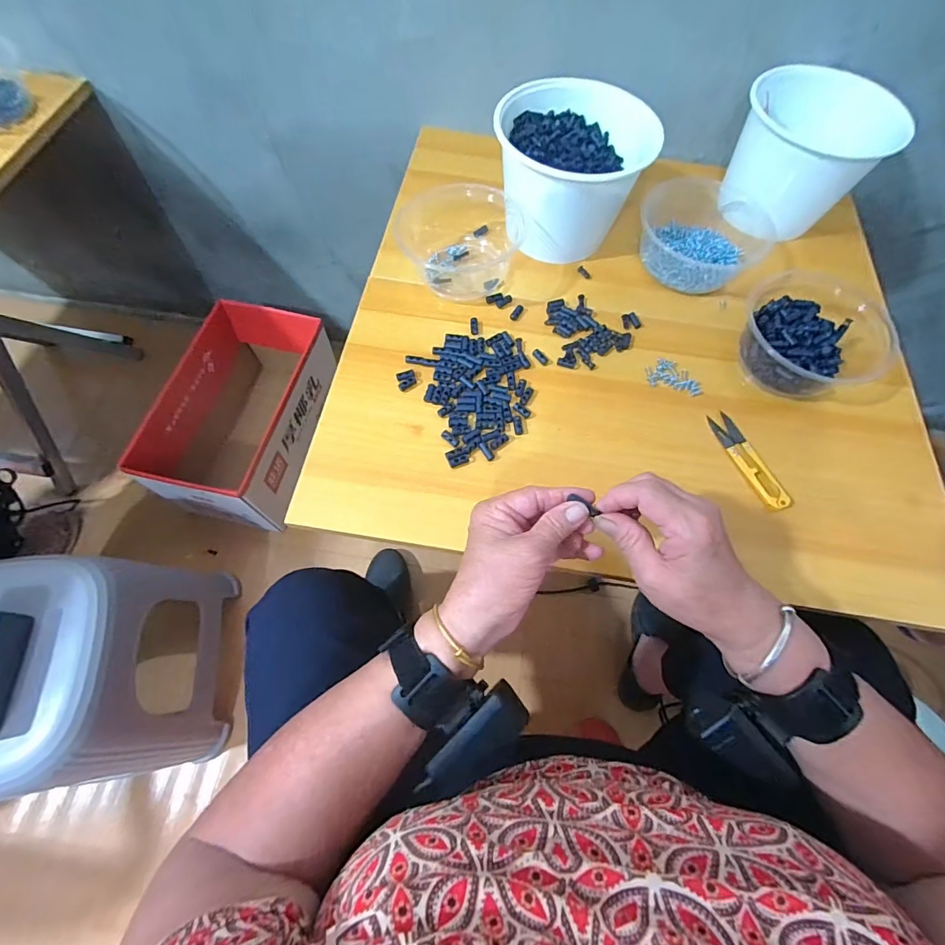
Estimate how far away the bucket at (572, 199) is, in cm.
48.2
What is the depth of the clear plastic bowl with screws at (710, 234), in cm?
50.7
